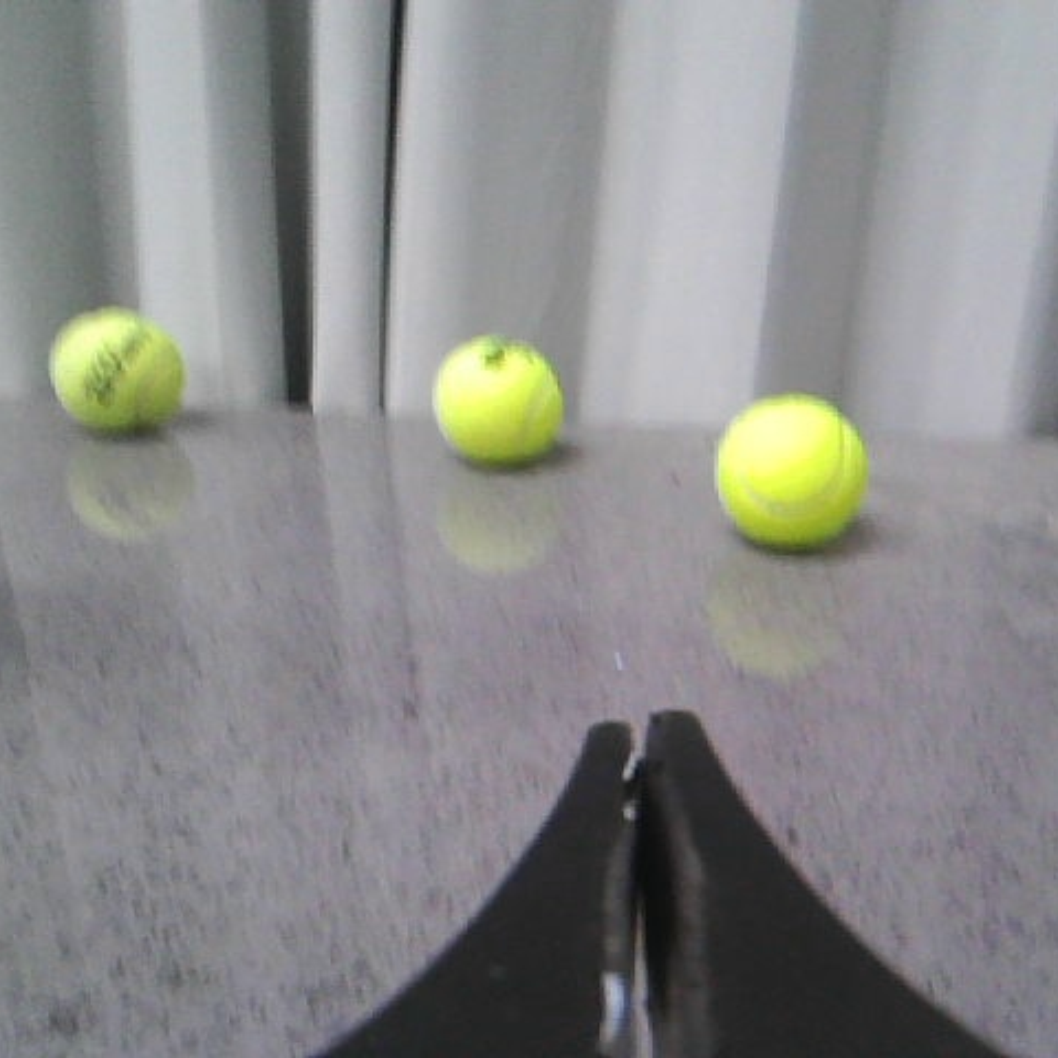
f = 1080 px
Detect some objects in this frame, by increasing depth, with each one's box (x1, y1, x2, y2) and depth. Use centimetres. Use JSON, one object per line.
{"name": "yellow tennis ball", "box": [716, 395, 868, 549], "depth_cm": 45.0}
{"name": "yellow tennis ball", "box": [434, 335, 564, 465], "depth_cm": 54.8}
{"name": "yellow tennis ball", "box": [51, 309, 185, 430], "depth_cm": 57.3}

